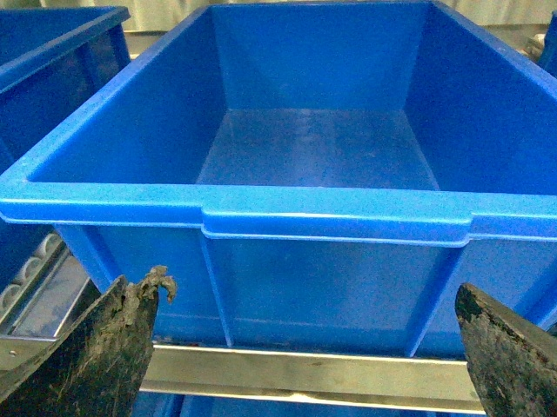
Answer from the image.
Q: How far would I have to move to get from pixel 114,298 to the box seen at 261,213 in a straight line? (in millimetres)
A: 75
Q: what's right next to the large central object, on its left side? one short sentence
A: Another blue bin is next to it on the left.
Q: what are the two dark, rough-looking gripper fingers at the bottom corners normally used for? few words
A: grasping and holding objects
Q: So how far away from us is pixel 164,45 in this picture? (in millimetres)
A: 349
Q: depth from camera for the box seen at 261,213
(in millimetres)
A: 149
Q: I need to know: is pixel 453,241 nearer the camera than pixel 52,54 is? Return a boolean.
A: True
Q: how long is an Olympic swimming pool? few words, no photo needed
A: 50 metres
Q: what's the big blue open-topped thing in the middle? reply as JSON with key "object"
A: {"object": "plastic bin"}
